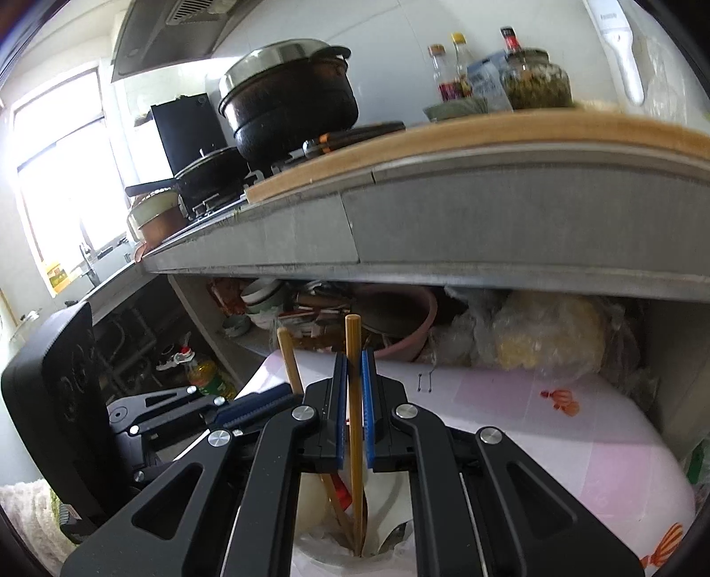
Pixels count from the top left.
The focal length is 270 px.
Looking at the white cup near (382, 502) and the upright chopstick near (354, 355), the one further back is the white cup.
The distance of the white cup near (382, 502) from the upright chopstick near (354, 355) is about 23.4cm.
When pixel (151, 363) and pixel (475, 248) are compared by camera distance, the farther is pixel (151, 363).
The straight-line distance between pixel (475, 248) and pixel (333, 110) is 41.9cm.
